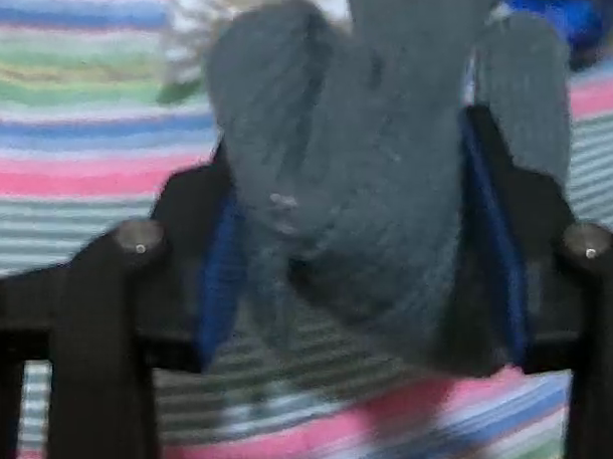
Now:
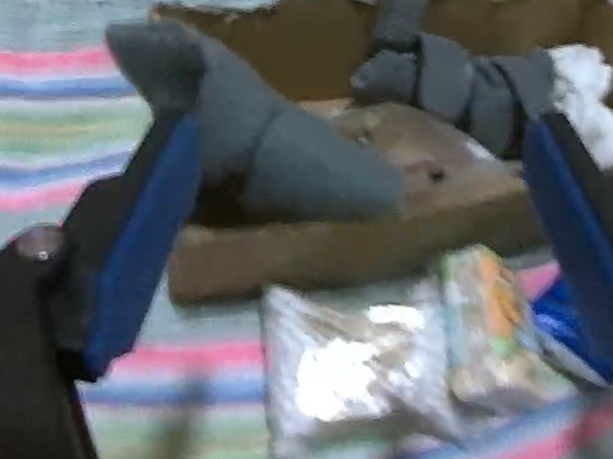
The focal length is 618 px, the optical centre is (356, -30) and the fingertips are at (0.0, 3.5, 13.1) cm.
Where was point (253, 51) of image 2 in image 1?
out of view
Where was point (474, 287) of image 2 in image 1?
out of view
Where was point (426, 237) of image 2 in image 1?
out of view
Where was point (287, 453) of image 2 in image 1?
[184, 81]
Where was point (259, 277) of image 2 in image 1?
out of view
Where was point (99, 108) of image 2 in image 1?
out of view
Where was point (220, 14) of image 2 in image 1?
out of view
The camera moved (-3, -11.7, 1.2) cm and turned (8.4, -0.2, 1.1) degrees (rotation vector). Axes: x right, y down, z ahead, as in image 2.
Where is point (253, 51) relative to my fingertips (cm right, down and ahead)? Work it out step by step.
In image 1: out of view, so can't triangulate
Depth by eye ≈ 30.5 cm
Right of the camera ≈ -5.2 cm
Down from the camera ≈ 4.1 cm
Offset = (right, down, depth) − fingertips = (-5.2, 4.1, 30.5) − (0.0, 3.5, 13.1) = (-5.2, 0.6, 17.4) cm
If I closed now, would that point be between the fingertips? no
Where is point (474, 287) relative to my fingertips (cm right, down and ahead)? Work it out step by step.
In image 1: out of view, so can't triangulate
Depth by eye ≈ 21.4 cm
Right of the camera ≈ 4.6 cm
Down from the camera ≈ 12.3 cm
Offset = (right, down, depth) − fingertips = (4.6, 12.3, 21.4) − (0.0, 3.5, 13.1) = (4.6, 8.8, 8.3) cm
If I closed now, would that point be between the fingertips? no
